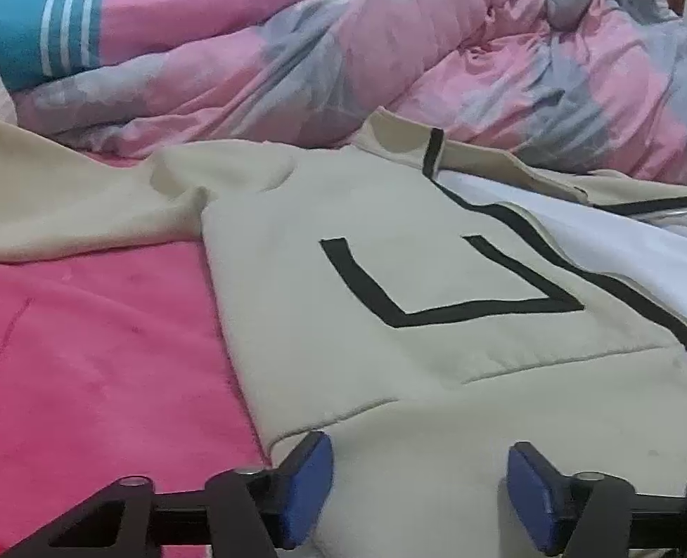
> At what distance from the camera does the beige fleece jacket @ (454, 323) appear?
23.6 centimeters
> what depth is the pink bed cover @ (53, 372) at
18.8 centimeters
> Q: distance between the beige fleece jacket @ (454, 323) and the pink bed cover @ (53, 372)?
17.6 centimeters
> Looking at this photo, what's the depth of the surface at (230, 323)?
22.2 centimeters
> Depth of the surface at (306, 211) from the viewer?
36.4 centimeters
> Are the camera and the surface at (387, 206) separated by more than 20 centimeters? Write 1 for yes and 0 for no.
1
